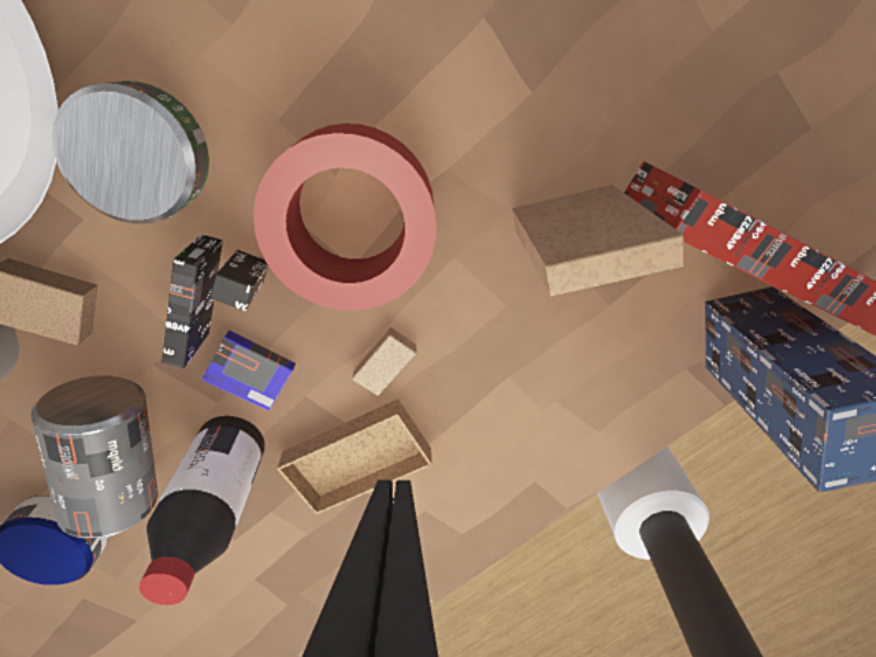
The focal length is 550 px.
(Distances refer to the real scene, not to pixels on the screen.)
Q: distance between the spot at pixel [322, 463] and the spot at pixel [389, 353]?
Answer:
5.4 inches
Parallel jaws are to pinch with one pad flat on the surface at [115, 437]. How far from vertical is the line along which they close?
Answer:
50 deg
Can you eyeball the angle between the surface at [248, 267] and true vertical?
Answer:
0 deg
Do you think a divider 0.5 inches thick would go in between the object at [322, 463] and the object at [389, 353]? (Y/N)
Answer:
Y
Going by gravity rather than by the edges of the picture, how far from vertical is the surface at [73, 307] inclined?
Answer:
89 deg
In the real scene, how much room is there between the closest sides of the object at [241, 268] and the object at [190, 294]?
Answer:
0.4 inches
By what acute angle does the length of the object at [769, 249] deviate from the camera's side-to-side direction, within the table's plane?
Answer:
25 deg
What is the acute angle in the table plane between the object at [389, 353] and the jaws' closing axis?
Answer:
51 deg
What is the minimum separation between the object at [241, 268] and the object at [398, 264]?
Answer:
0.7 inches
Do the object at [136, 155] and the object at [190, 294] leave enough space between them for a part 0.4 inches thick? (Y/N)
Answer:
Y
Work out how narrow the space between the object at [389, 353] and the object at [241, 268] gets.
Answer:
3.9 inches
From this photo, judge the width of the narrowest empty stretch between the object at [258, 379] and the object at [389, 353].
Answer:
1.8 inches
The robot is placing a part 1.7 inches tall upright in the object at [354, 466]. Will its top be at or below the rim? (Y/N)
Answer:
N
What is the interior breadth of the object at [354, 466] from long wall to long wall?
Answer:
2.3 inches
